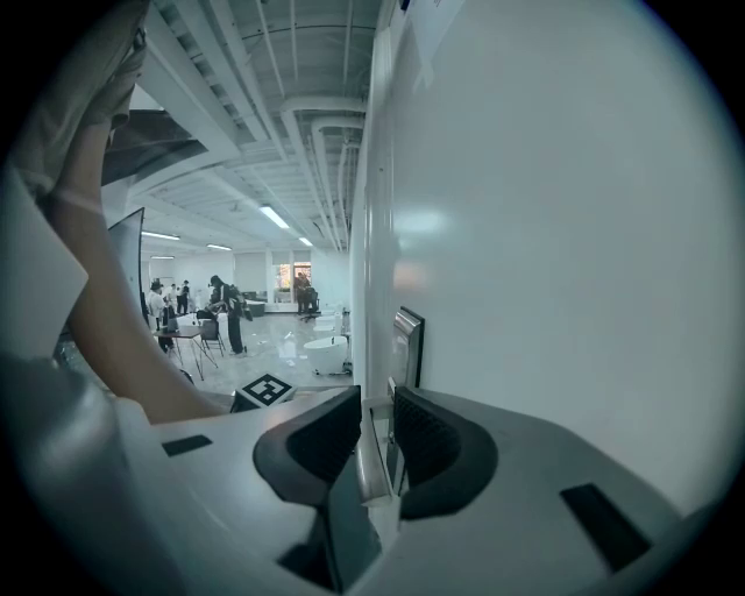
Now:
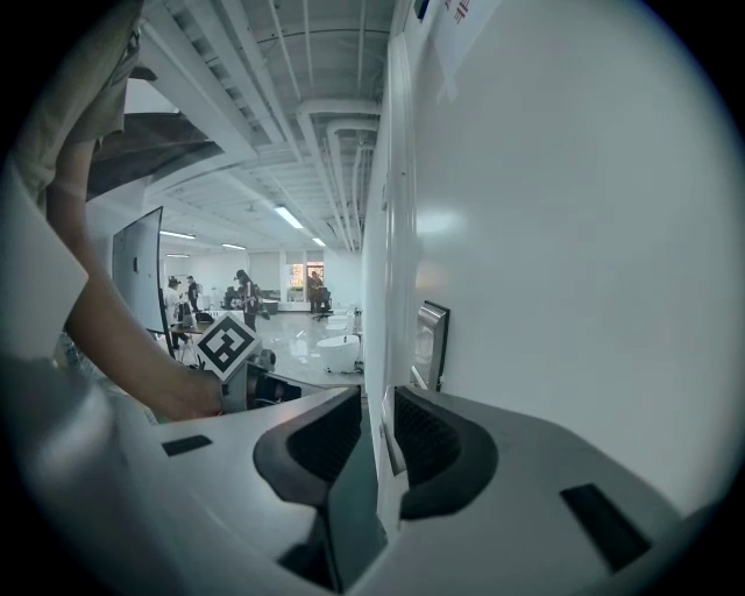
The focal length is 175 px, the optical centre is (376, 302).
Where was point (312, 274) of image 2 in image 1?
[299, 274]
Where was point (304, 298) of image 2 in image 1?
[291, 299]
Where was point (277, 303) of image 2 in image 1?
[264, 304]
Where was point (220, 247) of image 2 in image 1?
[205, 248]
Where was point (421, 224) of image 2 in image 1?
[398, 221]
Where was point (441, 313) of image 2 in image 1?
[416, 322]
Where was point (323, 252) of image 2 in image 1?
[310, 251]
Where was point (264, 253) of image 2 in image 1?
[250, 253]
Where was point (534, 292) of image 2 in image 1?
[521, 302]
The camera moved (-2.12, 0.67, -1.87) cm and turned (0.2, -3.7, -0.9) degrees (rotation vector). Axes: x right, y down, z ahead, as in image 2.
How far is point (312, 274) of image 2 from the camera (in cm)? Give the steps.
Same point in image 1: (299, 274)
Lens distortion: small
Corrected for the turn = (299, 274) rotated by (-0.2, 3.7, 0.9) degrees = (313, 274)
Parallax in x = 313 − 312 = 1 px, too small to triangulate
Depth by eye ≈ 415.5 cm
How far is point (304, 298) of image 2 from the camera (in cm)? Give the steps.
Same point in image 1: (291, 299)
Lens distortion: small
Corrected for the turn = (291, 299) rotated by (-0.2, 3.7, 0.9) degrees = (305, 298)
Parallax in x = 305 − 304 = 1 px, too small to triangulate
Depth by eye ≈ 425.3 cm
